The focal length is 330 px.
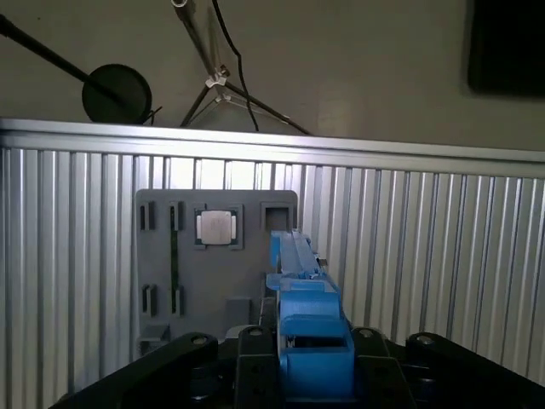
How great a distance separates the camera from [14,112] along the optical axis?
4.045 ft

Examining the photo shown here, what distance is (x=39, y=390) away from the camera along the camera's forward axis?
17.54 inches

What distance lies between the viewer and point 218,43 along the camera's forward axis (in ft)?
4.019

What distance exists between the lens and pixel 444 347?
0.321ft

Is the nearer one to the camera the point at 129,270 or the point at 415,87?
the point at 129,270

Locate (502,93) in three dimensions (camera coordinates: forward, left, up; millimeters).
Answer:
(1290, -895, 442)

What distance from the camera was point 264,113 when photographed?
48.62 inches

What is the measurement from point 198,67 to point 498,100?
3.830 feet

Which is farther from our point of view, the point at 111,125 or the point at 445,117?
the point at 445,117

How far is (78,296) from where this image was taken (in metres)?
0.438

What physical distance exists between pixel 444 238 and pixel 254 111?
2.985ft

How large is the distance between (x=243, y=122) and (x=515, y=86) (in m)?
1.041

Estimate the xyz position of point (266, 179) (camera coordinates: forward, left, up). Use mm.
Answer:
(440, 9, 36)

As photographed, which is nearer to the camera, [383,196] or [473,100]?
[383,196]

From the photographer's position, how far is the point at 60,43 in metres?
1.215

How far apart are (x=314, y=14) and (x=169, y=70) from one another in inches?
22.76

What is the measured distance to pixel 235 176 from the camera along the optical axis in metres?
0.437

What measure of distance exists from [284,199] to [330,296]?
32.9 centimetres

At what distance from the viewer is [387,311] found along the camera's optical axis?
1.509ft

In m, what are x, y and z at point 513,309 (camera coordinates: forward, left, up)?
(0.471, -0.342, -0.147)

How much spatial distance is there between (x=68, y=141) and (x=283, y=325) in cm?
43.6
